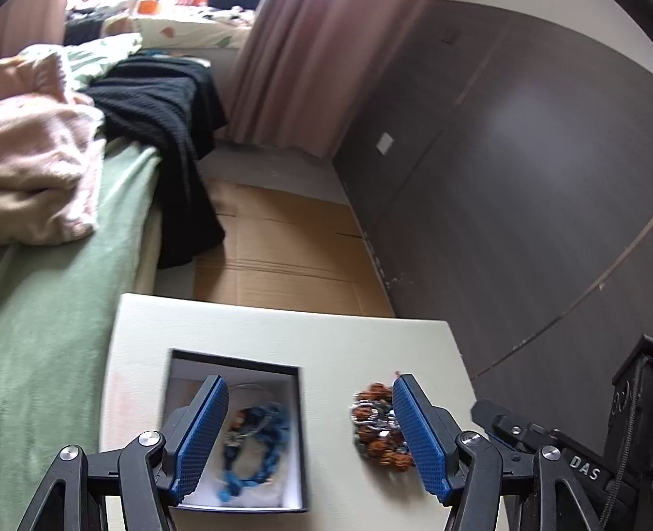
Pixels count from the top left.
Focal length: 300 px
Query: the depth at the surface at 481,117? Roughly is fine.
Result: About 77 centimeters.
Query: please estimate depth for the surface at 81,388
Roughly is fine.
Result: About 18 centimeters.
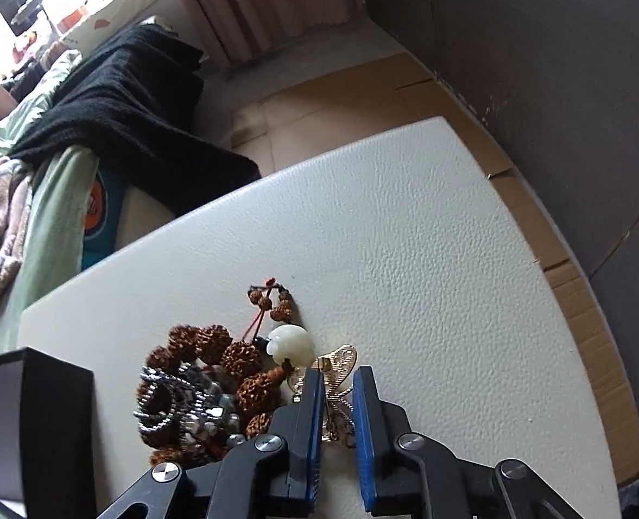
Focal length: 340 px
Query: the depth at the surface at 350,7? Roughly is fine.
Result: About 114 centimeters.
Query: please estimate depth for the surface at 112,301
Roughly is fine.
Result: About 21 centimeters.
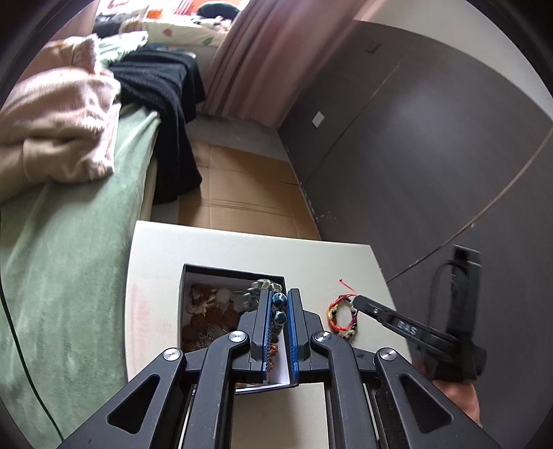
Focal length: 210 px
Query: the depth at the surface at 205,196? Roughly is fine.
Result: About 88 centimeters.
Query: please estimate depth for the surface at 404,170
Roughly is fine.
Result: About 67 centimeters.
